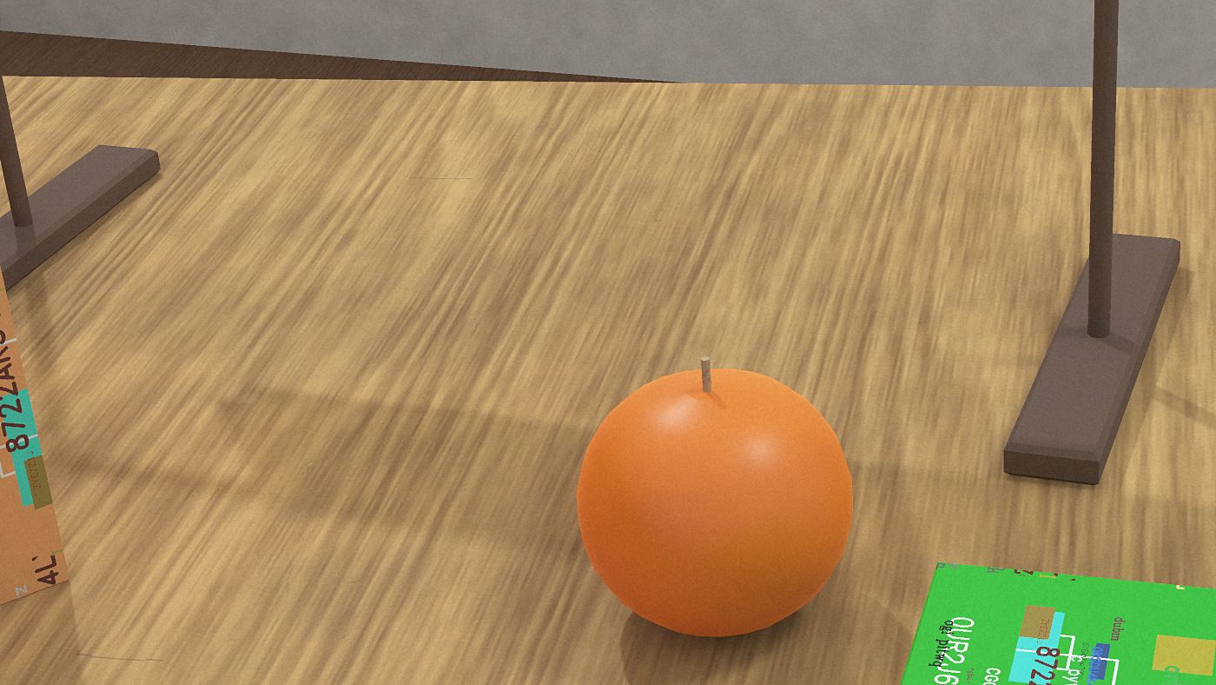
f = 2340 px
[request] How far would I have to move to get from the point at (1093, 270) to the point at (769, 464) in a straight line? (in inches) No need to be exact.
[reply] approx 8 inches
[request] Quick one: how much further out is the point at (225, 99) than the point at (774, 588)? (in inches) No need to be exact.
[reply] Estimated 17 inches.
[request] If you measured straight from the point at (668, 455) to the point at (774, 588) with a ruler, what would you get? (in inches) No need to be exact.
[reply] Straight line: 2 inches.
